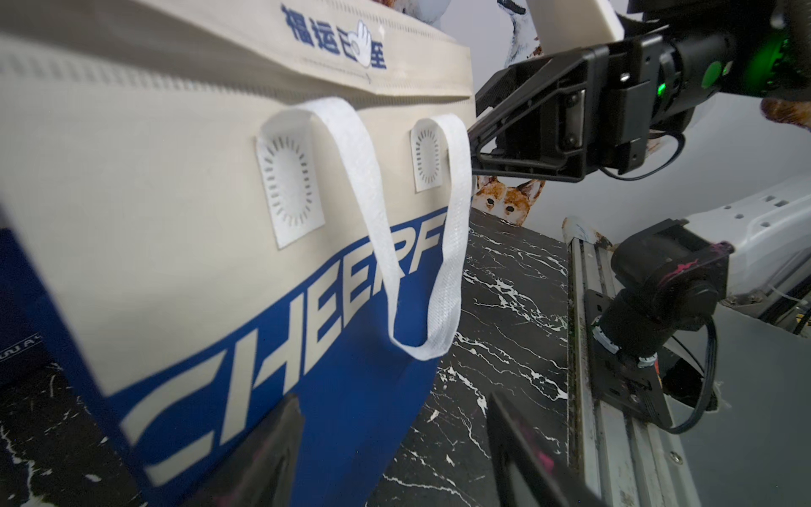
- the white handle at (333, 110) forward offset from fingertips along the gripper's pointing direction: 3.1 cm
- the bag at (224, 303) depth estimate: 6.6 cm
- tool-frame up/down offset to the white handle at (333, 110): 8.4 cm up
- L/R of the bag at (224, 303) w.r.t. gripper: left
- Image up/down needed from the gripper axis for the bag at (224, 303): up
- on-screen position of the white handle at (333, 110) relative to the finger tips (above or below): above
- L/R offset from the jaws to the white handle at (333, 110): 1.9 cm left
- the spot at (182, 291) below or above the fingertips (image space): above
